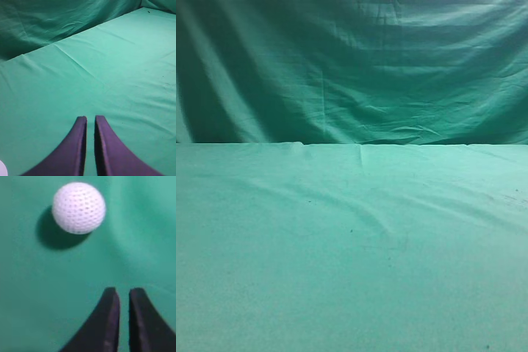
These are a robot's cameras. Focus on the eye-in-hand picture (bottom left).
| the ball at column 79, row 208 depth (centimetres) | 20.3 |
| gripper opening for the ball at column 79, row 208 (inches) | 1.6 |
